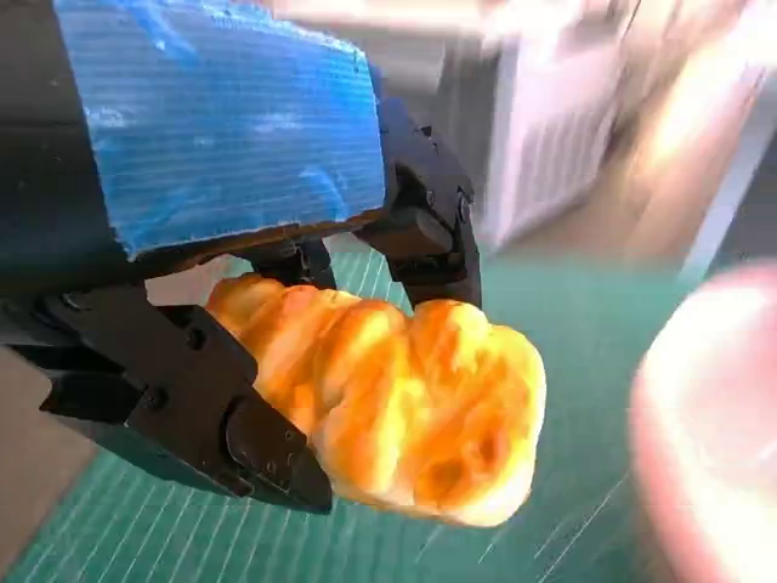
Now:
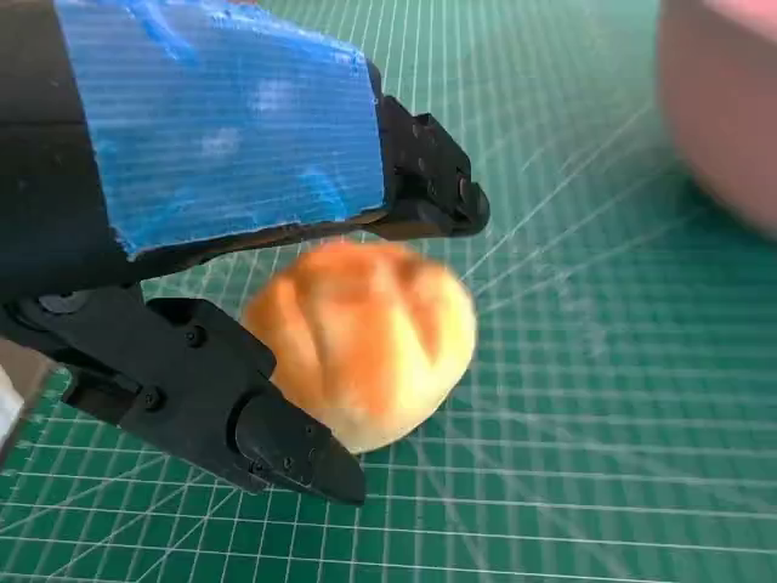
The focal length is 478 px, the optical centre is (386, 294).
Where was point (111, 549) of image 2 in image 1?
out of view
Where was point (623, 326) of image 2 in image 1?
out of view
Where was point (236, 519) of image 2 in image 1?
out of view
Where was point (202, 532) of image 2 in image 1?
out of view
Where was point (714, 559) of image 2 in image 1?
out of view
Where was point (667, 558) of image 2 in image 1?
out of view
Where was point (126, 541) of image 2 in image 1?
out of view
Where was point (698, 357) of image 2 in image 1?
out of view
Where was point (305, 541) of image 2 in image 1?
out of view
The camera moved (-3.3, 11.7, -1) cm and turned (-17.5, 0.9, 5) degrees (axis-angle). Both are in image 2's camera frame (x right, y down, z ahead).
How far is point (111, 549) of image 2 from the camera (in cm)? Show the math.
Match in image 1: out of view, so can't triangulate
Depth: about 14.6 cm
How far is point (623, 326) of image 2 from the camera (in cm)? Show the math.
Match in image 1: out of view, so can't triangulate
Depth: about 18.3 cm
